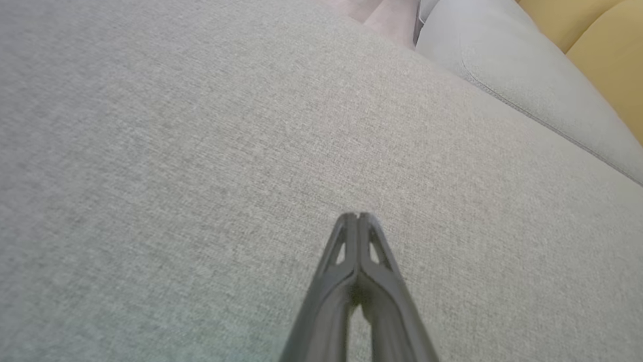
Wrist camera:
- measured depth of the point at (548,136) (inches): 13
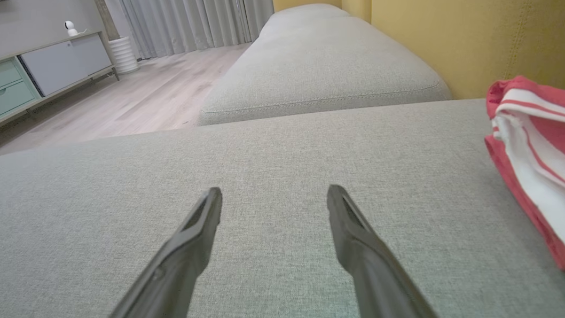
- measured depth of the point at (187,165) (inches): 11
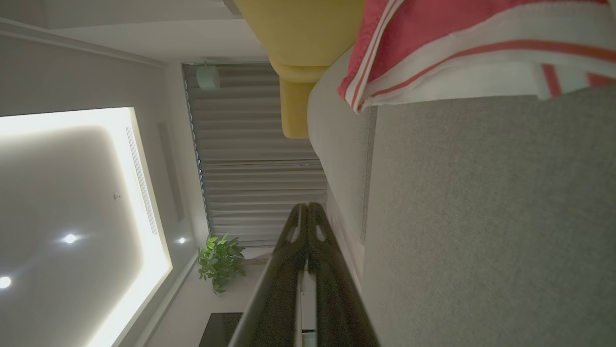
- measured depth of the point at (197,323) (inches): 108
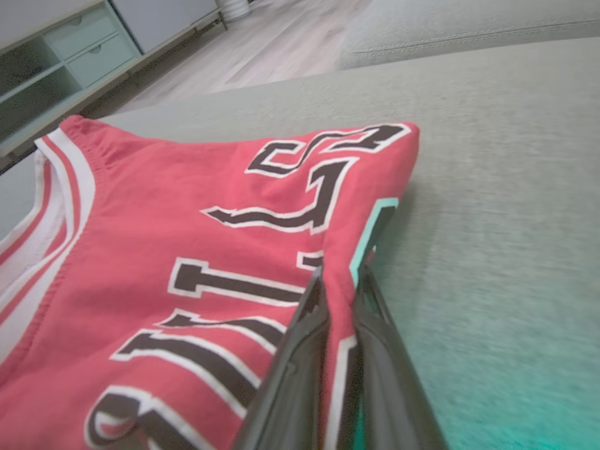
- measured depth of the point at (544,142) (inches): 5
